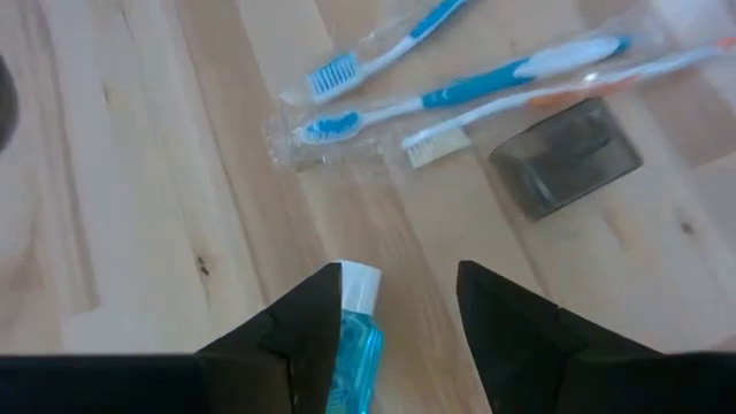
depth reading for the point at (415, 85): 20.3 centimeters
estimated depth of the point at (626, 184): 18.2 centimeters
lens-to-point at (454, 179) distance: 18.8 centimeters
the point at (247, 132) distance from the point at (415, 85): 9.5 centimeters
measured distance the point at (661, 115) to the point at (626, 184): 4.5 centimeters
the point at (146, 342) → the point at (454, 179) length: 16.8 centimeters
